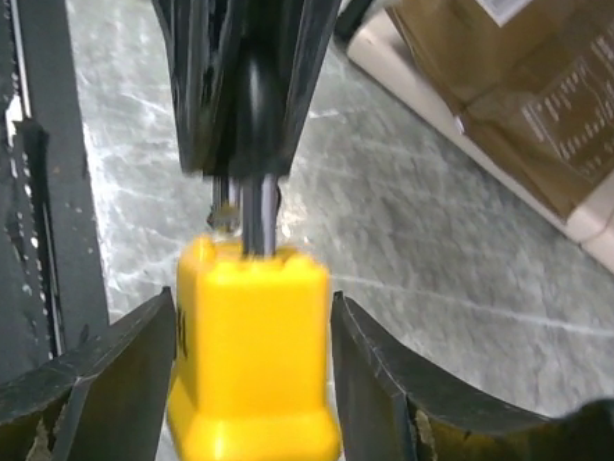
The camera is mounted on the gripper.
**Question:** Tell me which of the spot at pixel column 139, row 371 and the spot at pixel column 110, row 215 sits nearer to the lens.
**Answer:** spot at pixel column 139, row 371

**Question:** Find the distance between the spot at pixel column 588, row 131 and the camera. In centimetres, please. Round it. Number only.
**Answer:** 41

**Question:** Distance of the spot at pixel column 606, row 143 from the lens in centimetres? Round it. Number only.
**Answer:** 41

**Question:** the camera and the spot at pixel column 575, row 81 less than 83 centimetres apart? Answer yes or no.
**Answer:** yes

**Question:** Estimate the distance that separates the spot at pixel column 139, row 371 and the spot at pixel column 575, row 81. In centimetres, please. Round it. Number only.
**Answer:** 40

